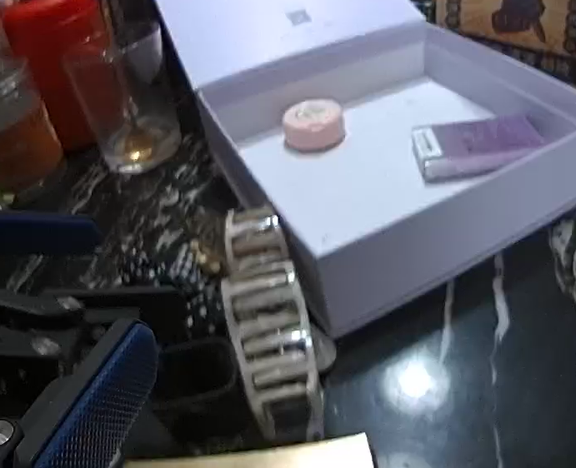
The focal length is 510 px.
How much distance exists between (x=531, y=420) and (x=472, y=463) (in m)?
0.04

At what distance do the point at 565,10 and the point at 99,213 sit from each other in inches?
16.11

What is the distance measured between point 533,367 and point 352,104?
11.53 inches

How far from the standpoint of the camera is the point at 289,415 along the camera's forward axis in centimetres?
20.1

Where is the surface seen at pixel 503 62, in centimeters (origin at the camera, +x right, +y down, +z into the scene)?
(16.7, -13.3, 35.9)

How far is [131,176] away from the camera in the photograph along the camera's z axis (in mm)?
430

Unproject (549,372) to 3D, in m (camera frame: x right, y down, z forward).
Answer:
(0.125, 0.072, 0.223)

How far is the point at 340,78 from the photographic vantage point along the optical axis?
1.427 feet

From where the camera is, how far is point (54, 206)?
1.360ft

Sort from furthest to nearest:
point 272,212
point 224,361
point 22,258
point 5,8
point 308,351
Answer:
point 5,8 → point 22,258 → point 272,212 → point 224,361 → point 308,351

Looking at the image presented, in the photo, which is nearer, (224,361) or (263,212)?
(224,361)

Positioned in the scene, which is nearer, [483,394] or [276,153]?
[483,394]

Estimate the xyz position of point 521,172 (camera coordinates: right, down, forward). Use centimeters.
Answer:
(12.8, -3.2, 26.0)

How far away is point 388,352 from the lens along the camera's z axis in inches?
10.08

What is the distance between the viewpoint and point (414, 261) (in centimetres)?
26.1

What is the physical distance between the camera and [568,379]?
8.54 inches

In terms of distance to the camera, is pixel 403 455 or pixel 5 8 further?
pixel 5 8

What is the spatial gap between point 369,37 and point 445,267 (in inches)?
9.59

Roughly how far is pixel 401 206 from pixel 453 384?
13.5cm

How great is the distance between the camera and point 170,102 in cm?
41.4

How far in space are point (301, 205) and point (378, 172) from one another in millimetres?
62

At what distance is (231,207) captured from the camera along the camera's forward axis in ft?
1.21

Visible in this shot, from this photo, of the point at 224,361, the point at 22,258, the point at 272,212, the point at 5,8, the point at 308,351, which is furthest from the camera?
the point at 5,8
